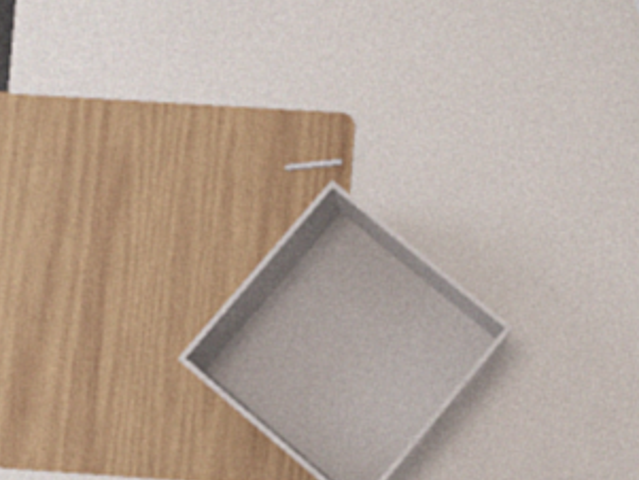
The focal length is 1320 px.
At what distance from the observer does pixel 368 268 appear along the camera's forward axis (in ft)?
3.00

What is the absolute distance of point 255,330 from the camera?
0.91 metres

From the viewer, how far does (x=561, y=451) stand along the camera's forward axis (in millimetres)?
883

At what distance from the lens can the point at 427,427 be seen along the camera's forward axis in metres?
0.81

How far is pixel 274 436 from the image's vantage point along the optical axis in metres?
0.82

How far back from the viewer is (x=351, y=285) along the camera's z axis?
2.997ft
